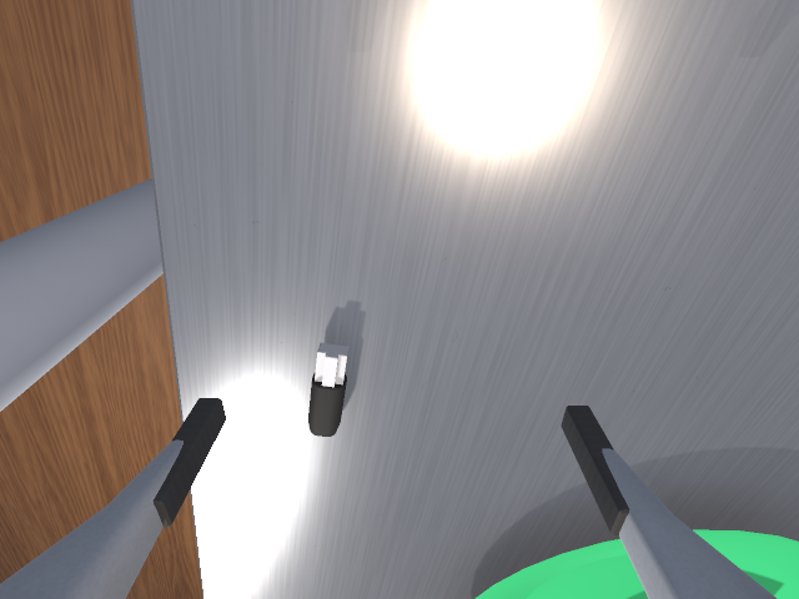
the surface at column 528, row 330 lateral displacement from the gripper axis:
5.3cm right
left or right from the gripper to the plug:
Left
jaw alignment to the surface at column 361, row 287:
1.3cm left; 1.3cm up
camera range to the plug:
16.3cm
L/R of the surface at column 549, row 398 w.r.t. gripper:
Right
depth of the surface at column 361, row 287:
15.5cm
